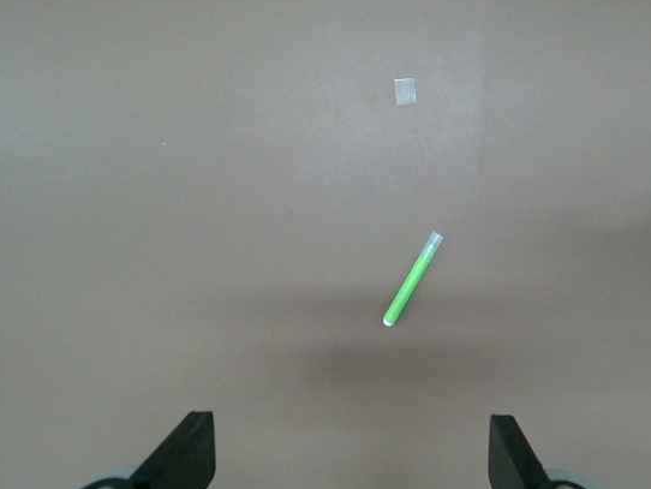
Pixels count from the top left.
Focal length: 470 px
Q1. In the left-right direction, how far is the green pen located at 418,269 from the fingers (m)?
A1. For the green pen located at 418,269: 0.053m to the right.

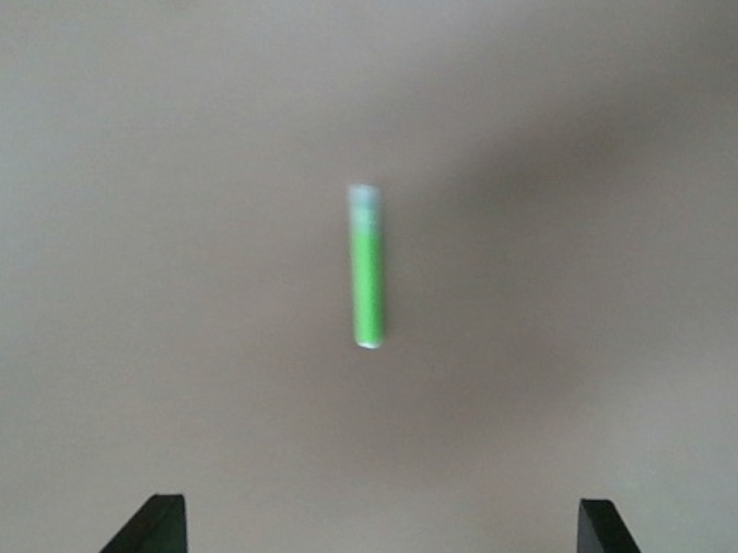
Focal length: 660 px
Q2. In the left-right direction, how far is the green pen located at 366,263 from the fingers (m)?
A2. For the green pen located at 366,263: 0.036m to the left.

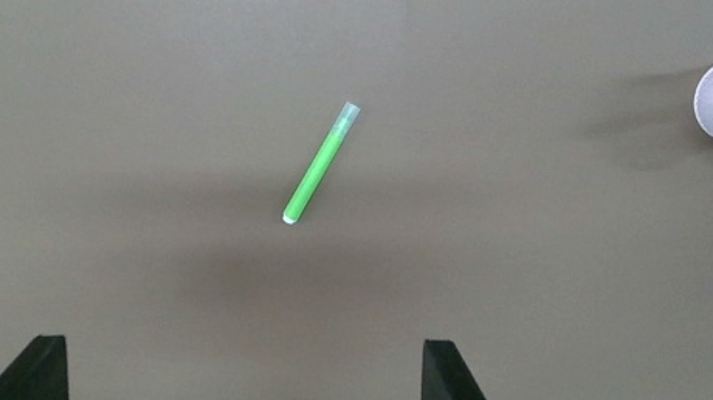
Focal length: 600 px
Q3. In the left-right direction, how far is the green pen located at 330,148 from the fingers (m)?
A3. For the green pen located at 330,148: 0.053m to the right.

